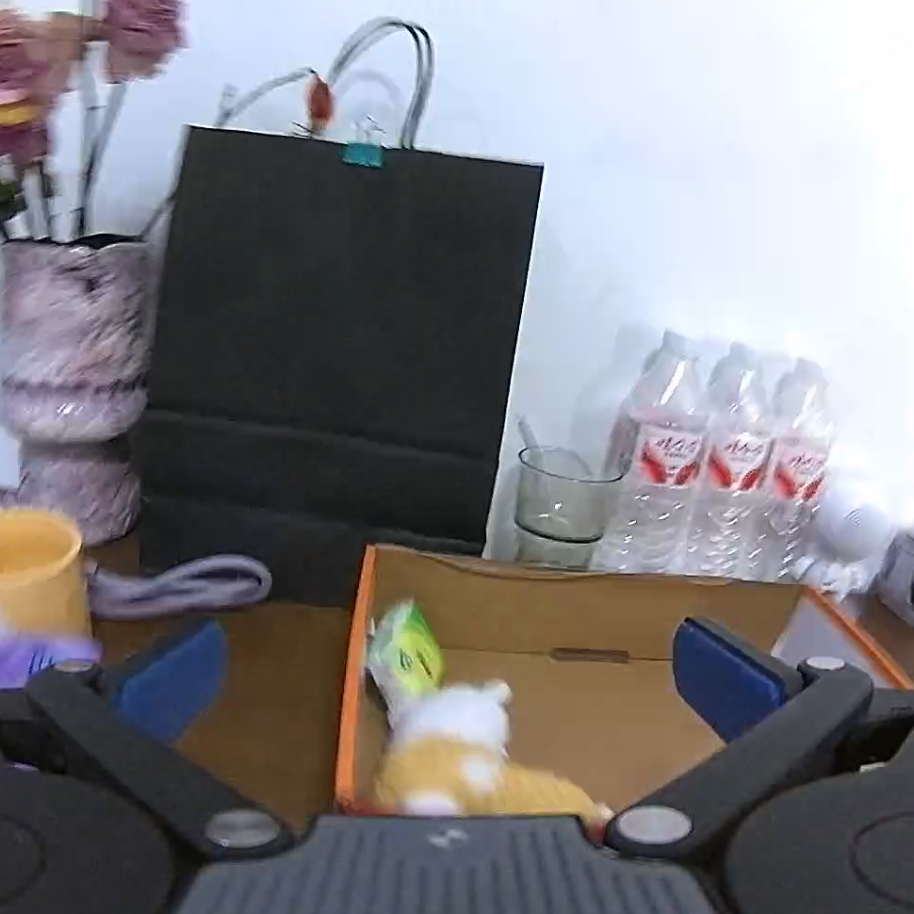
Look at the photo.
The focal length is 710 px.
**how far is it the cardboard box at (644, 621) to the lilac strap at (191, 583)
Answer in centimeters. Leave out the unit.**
31.4

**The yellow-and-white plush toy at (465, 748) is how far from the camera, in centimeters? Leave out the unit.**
29.1

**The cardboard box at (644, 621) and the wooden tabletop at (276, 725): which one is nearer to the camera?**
wooden tabletop

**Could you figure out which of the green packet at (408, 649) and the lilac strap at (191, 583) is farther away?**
lilac strap

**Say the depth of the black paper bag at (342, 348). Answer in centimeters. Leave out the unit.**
46.0

